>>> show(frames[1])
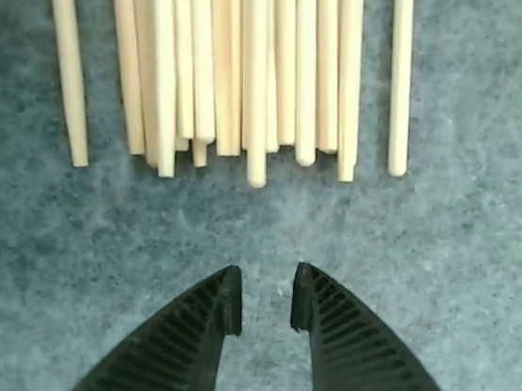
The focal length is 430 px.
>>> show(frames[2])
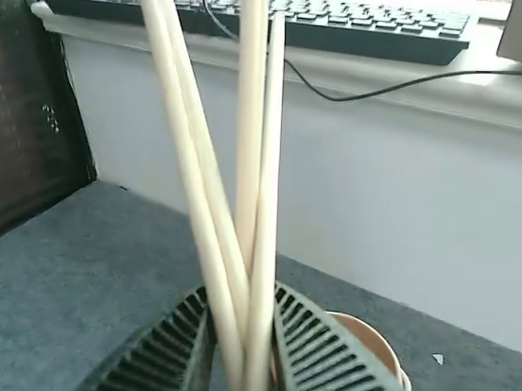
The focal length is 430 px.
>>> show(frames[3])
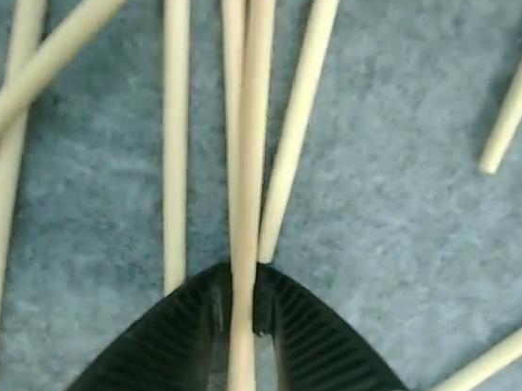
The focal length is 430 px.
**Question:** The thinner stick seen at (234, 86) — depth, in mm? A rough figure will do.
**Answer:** 114 millimeters or so.

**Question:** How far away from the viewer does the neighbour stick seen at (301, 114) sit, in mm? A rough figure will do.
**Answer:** Depth: 115 millimeters.

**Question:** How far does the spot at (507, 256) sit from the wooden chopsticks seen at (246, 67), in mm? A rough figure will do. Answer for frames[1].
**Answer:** I get 106 millimeters.

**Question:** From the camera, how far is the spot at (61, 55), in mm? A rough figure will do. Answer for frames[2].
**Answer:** Maybe 650 millimeters.

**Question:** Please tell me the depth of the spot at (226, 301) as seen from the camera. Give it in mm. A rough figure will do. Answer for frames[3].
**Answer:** The depth is 115 millimeters.

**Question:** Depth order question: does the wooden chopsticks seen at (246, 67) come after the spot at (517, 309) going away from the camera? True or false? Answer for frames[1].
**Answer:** false

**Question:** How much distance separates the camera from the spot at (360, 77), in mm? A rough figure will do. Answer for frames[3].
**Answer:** I'd say 115 millimeters.

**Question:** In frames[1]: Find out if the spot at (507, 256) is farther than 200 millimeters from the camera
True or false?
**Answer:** false

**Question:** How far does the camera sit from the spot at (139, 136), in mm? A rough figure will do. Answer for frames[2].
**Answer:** Around 655 millimeters.

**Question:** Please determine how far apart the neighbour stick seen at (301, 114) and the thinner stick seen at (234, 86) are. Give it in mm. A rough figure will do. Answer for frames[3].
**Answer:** That's roughly 20 millimeters.

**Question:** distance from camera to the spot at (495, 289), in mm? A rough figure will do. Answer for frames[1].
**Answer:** The depth is 141 millimeters.

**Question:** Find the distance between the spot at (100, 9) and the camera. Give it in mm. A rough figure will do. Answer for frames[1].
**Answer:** That's 127 millimeters.

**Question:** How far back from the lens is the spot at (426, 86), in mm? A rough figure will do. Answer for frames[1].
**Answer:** 137 millimeters.

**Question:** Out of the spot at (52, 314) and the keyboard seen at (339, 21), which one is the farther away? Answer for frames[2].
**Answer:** Probably the spot at (52, 314).

